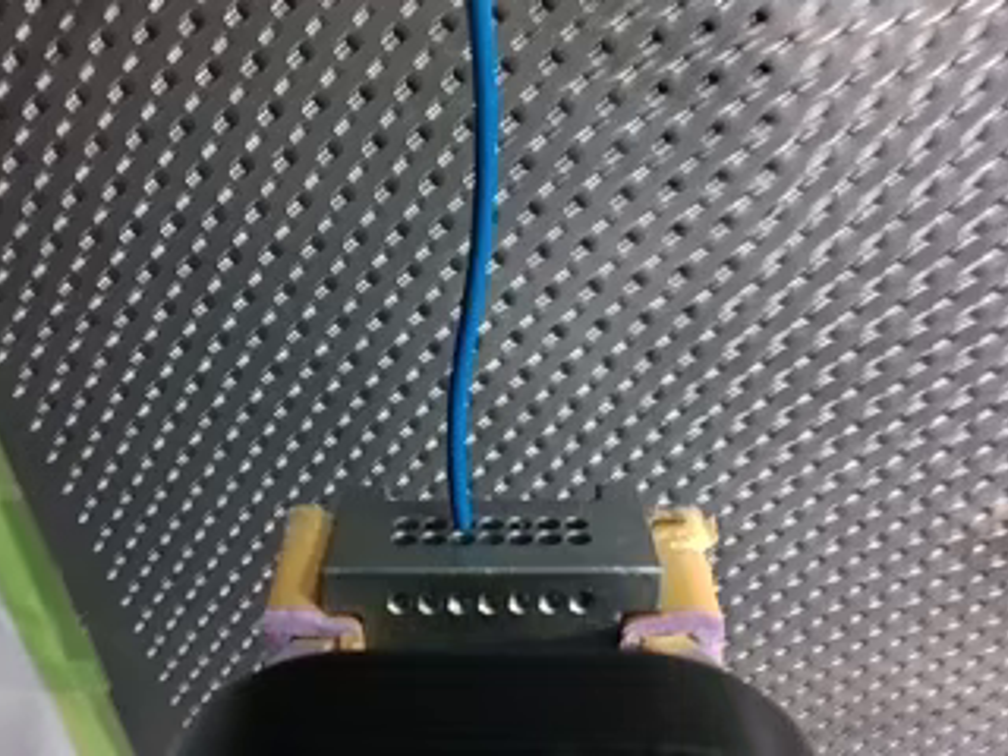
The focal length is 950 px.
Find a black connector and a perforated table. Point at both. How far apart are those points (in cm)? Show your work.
Black connector: at (474, 552), depth: about 11.4 cm
Perforated table: at (836, 237), depth: about 40.6 cm
Gap in the image plane: about 17.6 cm
Depth gap = 40.6 - 11.4 = 29.2 cm
Total distance = sqrt(gap in the image plane^2 + depth gap^2) = sqrt(17.6^2 + 29.2^2) = 34.1 cm
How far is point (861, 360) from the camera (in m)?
0.432
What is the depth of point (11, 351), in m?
0.466
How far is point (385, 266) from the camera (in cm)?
42.8
